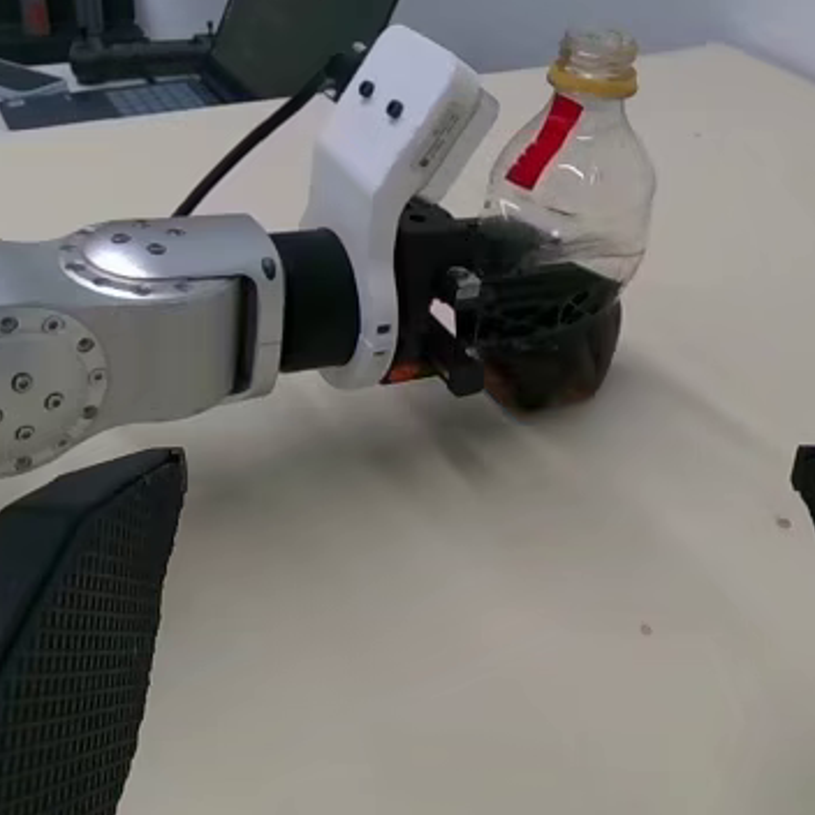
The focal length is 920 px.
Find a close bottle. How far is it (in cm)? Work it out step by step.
Pixel: (566, 216)
Edge pixels: (534, 411), (597, 34)
Size in the image = sqrt((597 - 534)^2 + (411 - 34)^2) = 382 px
True size ≈ 14.8 cm
Distance = focal length * true size / size in the image = 920 * 14.8 / 382 = 35.6 cm
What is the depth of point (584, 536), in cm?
34.1
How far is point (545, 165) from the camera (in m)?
0.340
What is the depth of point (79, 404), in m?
0.267
